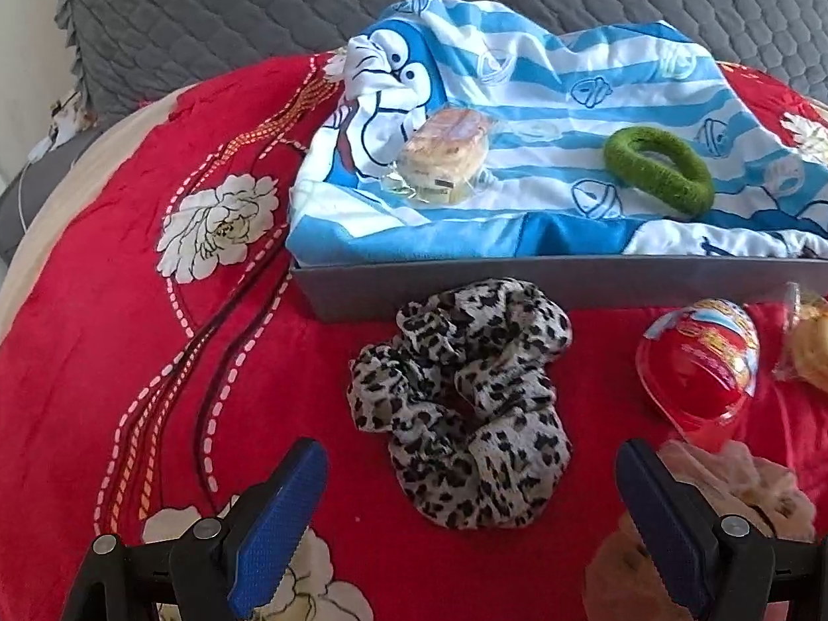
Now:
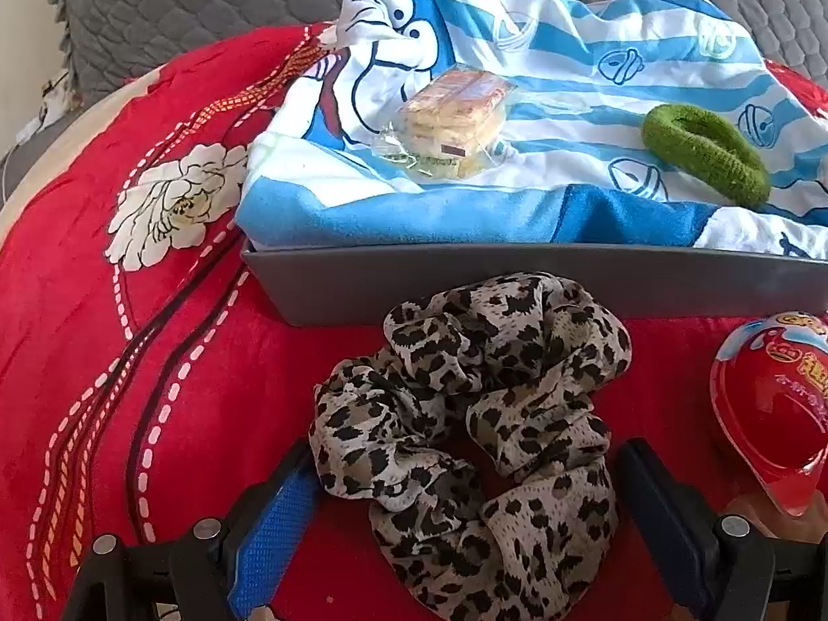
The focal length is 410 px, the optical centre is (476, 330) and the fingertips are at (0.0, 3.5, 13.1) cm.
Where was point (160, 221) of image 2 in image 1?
[205, 242]
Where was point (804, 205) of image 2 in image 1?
[750, 208]
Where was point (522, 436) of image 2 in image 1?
[491, 389]
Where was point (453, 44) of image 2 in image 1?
[444, 81]
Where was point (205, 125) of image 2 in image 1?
[233, 156]
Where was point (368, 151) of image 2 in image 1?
[377, 185]
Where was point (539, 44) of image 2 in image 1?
[519, 76]
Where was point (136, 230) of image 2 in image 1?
[183, 249]
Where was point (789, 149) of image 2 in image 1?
[741, 158]
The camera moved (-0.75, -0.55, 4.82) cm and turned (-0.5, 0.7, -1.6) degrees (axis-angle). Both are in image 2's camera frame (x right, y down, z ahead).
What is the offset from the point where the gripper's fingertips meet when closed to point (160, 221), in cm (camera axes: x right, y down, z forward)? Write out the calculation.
Same point in image 1: (205, 242)
Lens distortion: too large to triangulate
Depth: about 15.1 cm
Right of the camera: about -15.4 cm
Down from the camera: about -5.3 cm
Offset = (right, down, depth) - fingertips = (-15.4, -5.3, 15.1) - (0.0, 3.5, 13.1) = (-15.4, -8.8, 2.0) cm
Is that point where the fingertips would close? no
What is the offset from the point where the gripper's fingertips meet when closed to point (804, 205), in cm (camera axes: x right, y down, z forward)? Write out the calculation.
Same point in image 1: (750, 208)
Lens distortion: too large to triangulate
Depth: about 17.0 cm
Right of the camera: about 18.8 cm
Down from the camera: about -7.1 cm
Offset = (right, down, depth) - fingertips = (18.8, -7.1, 17.0) - (0.0, 3.5, 13.1) = (18.8, -10.6, 3.9) cm
Is that point where the fingertips would close? no
